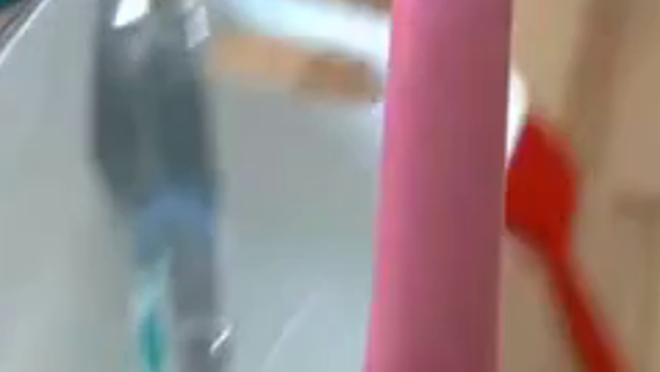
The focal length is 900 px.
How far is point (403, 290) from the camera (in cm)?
9.2
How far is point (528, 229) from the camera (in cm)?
32.0
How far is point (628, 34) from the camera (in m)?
0.39
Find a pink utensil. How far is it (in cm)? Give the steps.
Position in the image: (442, 101)
Endpoints: (375, 266), (499, 271)
Apparent span = √((499 - 375)² + (271 - 266)²) = 124 px
Actual span ≈ 1.3 cm
Distance from the camera = focal length × actual span / apparent span = 900 × 1.3 / 124 = 9.4 cm
